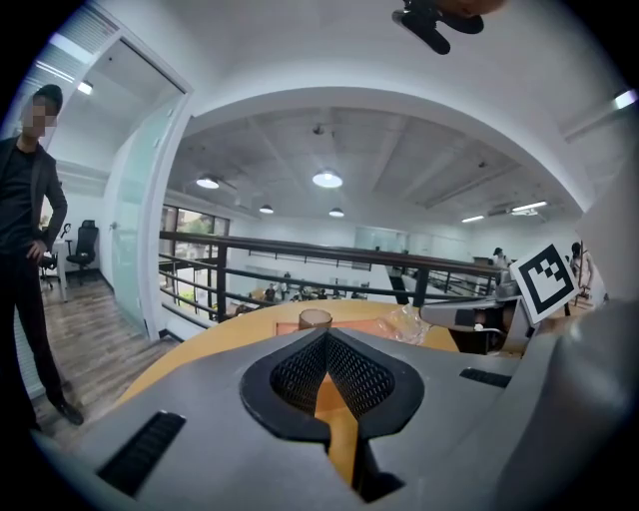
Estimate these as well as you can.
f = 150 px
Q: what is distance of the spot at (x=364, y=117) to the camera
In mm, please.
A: 2216 mm
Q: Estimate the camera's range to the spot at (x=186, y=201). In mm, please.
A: 3277 mm
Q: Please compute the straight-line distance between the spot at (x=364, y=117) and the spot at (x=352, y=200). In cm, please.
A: 343.9 cm
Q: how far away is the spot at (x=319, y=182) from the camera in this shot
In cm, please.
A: 243.8 cm
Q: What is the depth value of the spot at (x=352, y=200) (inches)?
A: 220.6 in
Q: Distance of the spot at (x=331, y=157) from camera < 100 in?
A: no
